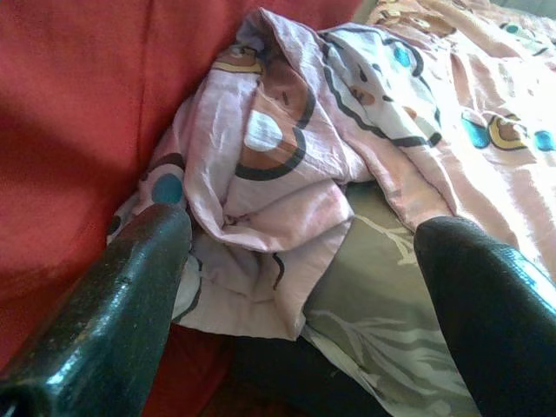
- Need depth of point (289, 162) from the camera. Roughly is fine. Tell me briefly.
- I'd estimate 30 centimeters.
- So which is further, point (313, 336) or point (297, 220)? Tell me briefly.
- Looks like point (313, 336).
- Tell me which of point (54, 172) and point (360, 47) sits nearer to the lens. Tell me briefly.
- That would be point (54, 172).
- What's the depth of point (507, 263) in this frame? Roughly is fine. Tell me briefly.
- 7 centimeters from the camera.
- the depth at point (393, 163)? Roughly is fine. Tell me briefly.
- Its depth is about 35 centimeters.
